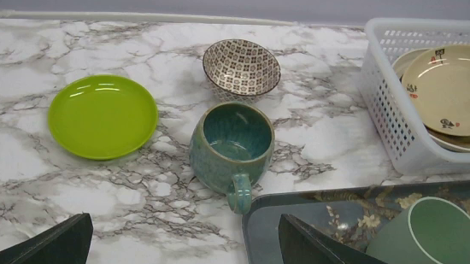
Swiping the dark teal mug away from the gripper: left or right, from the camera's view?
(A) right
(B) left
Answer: (A) right
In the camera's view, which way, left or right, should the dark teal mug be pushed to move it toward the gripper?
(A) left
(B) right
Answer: (A) left
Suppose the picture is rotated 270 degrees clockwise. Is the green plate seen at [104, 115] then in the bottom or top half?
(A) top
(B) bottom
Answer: (B) bottom
